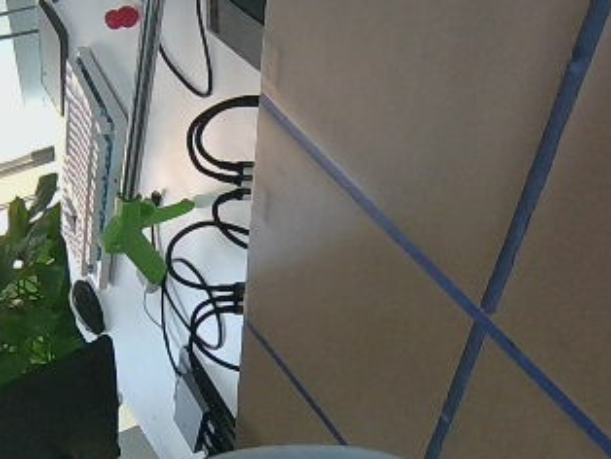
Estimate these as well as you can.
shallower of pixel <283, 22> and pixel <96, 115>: pixel <283, 22>
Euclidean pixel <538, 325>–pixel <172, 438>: 102.0 cm
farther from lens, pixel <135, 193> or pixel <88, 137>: pixel <88, 137>
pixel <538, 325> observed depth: 47.8 cm
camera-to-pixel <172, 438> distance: 140.0 cm
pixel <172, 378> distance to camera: 128.2 cm
